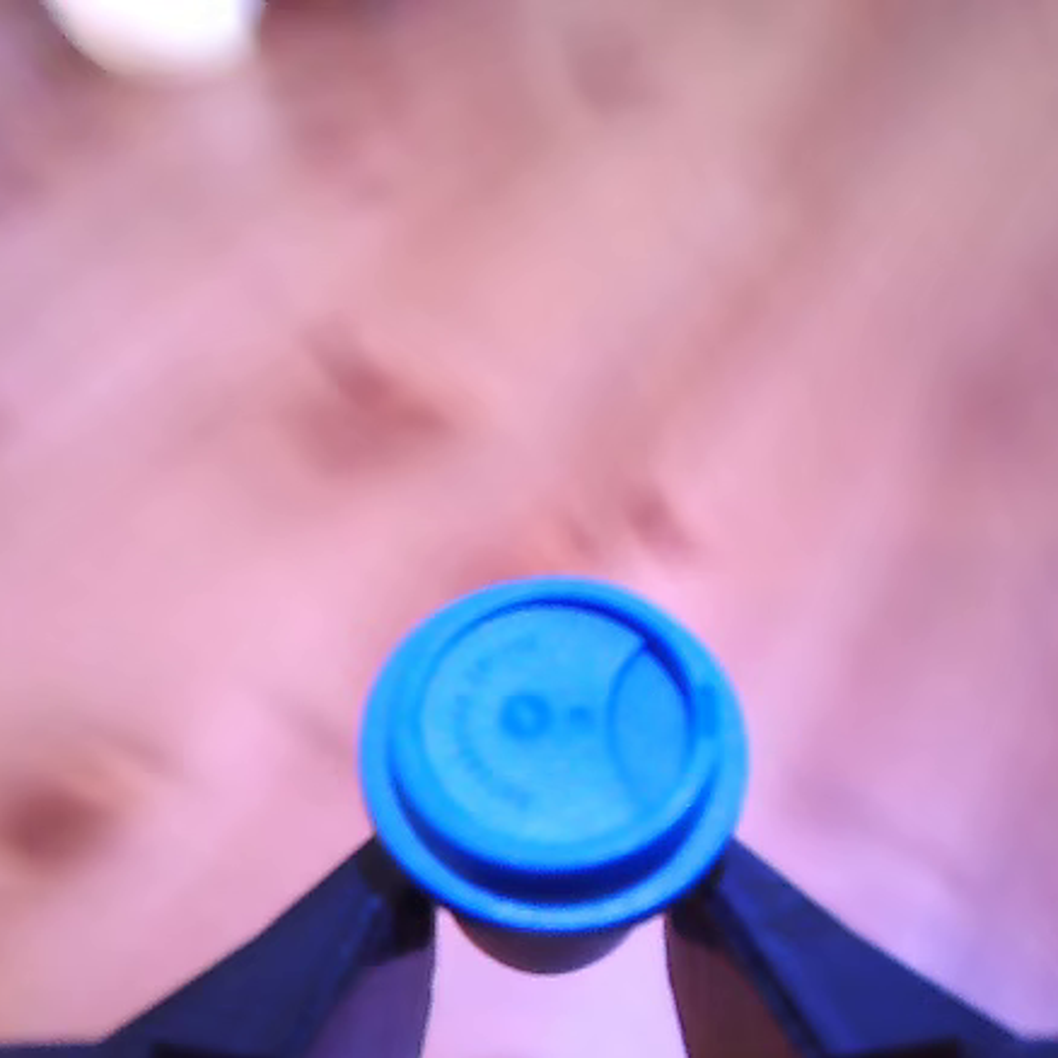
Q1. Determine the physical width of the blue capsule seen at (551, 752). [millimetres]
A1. 35mm

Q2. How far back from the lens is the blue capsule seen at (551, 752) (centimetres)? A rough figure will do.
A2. 9cm

